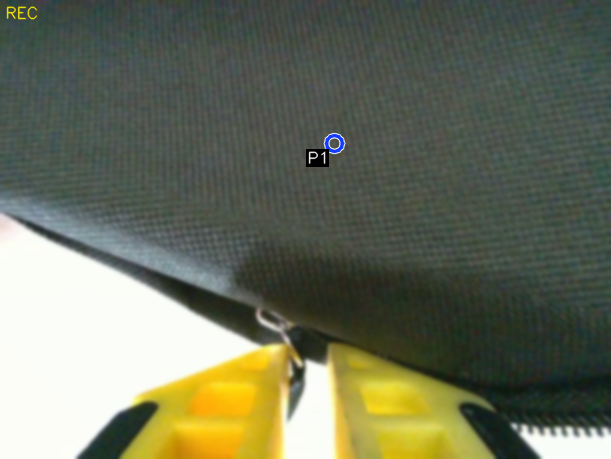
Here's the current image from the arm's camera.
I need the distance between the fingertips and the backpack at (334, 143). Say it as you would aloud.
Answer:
two inches
